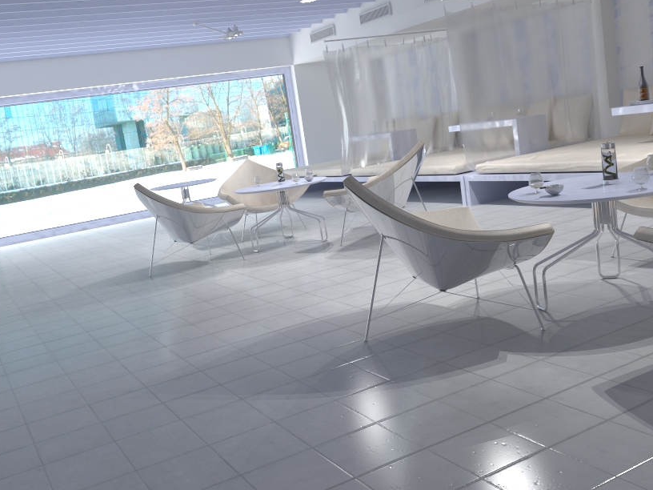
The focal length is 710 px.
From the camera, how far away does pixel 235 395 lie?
2.80 meters

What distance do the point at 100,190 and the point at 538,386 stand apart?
1046 centimetres

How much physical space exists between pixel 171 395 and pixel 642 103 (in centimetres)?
500

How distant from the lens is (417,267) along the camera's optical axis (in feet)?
10.3

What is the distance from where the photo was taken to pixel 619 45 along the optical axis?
7718 millimetres

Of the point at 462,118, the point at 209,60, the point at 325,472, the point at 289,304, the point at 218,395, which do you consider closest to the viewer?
the point at 325,472

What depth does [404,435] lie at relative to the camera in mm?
2262

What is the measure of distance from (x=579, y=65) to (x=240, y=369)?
5.98 metres

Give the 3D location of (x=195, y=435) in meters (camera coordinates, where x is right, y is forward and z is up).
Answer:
(-0.46, 2.48, -0.67)

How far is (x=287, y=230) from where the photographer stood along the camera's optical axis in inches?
282

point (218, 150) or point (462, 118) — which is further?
point (218, 150)

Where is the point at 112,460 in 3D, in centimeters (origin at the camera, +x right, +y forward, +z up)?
(-72, 237, -72)

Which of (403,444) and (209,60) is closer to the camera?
(403,444)

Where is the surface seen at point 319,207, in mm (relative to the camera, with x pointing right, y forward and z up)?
(-85, 8652, 454)

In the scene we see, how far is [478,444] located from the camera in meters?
2.14

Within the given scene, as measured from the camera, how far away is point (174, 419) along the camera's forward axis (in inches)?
104

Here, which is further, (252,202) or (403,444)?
(252,202)

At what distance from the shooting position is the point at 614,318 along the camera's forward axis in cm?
310

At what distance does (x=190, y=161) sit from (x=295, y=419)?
415 inches

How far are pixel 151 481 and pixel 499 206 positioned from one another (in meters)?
5.06

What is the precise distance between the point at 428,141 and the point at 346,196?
4.21 m

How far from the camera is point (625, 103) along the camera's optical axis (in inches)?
294

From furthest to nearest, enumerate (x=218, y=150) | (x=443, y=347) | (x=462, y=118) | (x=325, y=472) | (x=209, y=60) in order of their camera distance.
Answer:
(x=218, y=150)
(x=209, y=60)
(x=462, y=118)
(x=443, y=347)
(x=325, y=472)
